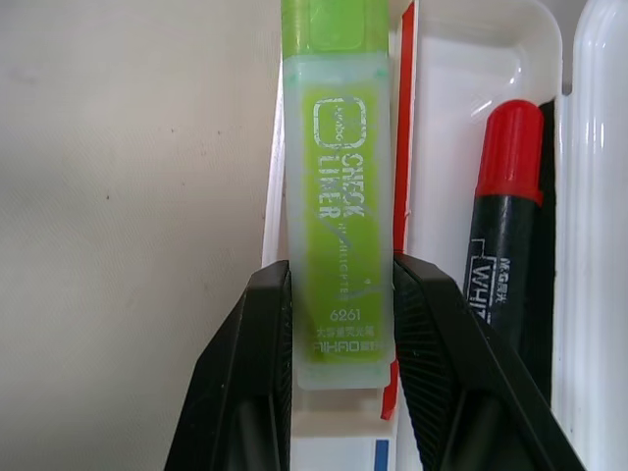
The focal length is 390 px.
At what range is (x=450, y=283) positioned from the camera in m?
0.074

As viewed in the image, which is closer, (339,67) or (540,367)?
(339,67)

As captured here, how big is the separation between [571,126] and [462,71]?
41mm

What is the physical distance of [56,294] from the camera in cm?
12.1

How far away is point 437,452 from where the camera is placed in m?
0.065

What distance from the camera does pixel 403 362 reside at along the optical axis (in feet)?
0.270

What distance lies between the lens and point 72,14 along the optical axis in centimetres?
12.9

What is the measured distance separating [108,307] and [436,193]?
0.115 m

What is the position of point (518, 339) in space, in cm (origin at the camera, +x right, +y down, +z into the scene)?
(6.5, 3.3, 11.9)

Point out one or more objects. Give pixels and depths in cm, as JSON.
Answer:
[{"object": "green marker", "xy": [337, 227], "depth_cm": 8.6}]

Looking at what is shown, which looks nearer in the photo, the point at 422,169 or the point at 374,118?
the point at 374,118

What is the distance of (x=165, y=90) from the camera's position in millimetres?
131

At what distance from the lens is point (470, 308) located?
0.224 feet

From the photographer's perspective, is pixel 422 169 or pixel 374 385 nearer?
pixel 374 385

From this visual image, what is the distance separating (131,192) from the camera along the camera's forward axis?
0.125 metres

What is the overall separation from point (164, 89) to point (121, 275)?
0.210 feet

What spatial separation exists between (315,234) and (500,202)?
2.83 inches

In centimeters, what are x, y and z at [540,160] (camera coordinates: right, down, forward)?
(7.6, -2.4, 12.6)
